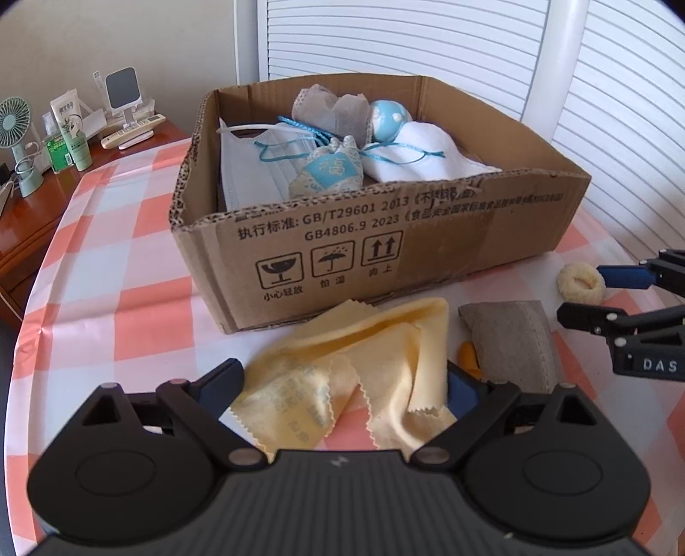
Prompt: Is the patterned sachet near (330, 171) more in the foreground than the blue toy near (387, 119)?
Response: Yes.

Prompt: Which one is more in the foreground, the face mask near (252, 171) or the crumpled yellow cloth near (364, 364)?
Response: The crumpled yellow cloth.

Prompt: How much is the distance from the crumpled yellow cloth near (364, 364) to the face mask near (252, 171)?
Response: 168 mm.

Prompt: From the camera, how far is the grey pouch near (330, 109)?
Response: 251 mm.

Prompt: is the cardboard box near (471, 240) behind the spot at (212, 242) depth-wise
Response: Yes.

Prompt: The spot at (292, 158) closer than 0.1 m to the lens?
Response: No.

